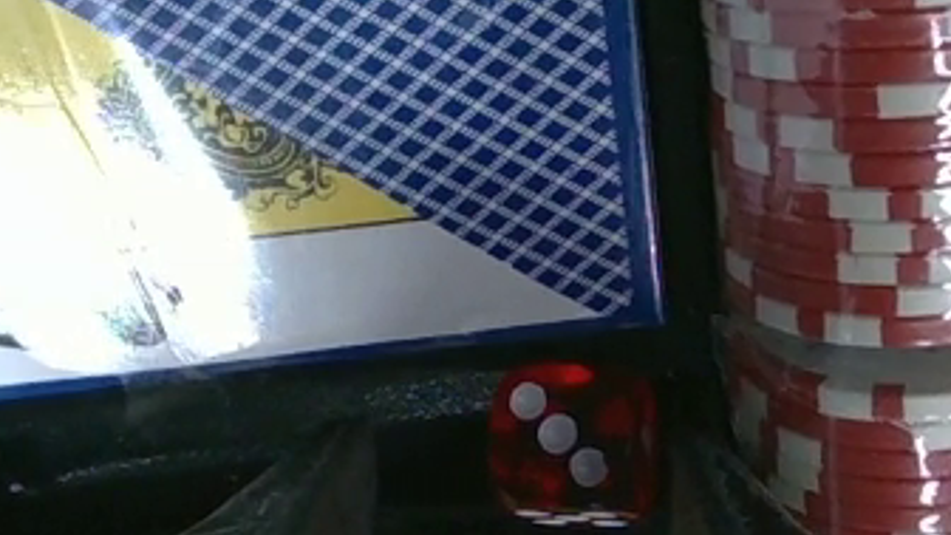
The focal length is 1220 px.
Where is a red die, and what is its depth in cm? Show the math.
Pixel: (570, 411)
Edges: (491, 444), (655, 444)
Apparent size = 655 - 491 = 164 px
Actual size: about 1.9 cm
Distance = focal length * actual size / apparent size = 1220 * 1.9 / 164 = 14.1 cm
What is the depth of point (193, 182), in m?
0.13
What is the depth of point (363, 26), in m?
0.13
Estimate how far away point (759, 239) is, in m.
0.12
